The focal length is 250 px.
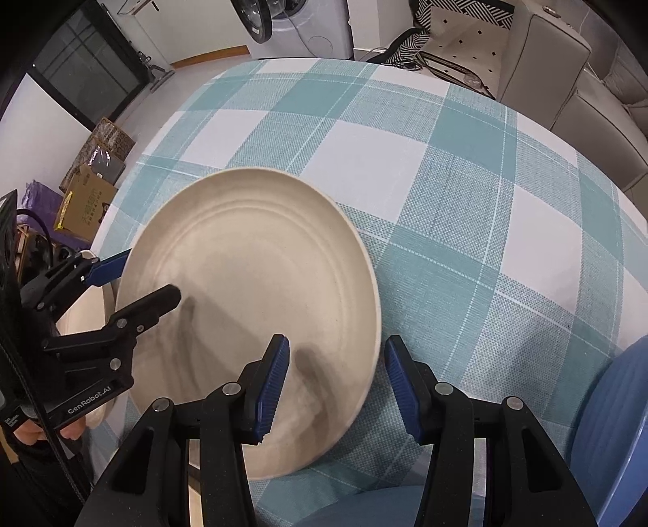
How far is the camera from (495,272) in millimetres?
133

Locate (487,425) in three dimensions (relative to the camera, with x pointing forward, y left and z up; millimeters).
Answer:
(60, -50, -47)

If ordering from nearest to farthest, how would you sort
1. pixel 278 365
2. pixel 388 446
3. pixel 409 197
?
pixel 278 365 → pixel 388 446 → pixel 409 197

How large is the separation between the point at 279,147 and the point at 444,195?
5.19 inches

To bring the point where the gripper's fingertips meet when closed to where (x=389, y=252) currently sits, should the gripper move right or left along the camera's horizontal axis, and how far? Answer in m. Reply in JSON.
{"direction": "right", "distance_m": 0.031}

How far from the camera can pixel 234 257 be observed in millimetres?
157

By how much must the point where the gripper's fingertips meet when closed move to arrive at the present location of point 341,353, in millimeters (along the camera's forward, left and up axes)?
(1, -2, -2)

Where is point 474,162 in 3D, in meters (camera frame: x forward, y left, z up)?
(0.150, -0.104, 0.088)

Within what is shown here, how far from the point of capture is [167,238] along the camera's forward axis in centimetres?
16.3

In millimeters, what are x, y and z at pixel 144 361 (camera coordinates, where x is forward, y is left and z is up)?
(145, 151, -64)

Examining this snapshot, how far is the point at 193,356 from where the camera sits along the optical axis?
0.147 metres

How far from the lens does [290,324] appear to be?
0.142 m

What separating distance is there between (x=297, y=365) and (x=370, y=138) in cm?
16.6

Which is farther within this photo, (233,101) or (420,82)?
(233,101)

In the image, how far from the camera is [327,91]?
0.615 ft

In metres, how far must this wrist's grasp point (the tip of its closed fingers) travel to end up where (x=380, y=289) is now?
0.042

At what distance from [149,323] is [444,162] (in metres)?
0.226

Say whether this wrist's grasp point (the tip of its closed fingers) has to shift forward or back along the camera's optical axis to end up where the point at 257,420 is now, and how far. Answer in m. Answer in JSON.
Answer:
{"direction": "back", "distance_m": 0.064}

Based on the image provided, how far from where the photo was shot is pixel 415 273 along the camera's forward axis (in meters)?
0.141

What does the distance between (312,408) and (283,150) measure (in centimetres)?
18.4

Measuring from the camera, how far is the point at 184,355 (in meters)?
0.148

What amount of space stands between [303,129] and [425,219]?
12.4 centimetres

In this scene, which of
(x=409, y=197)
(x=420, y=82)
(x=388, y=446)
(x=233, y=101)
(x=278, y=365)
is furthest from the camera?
(x=233, y=101)

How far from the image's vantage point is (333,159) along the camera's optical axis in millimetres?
166

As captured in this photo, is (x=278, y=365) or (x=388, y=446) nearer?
(x=278, y=365)

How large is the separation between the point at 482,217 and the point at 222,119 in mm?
260

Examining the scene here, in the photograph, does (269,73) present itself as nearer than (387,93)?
No
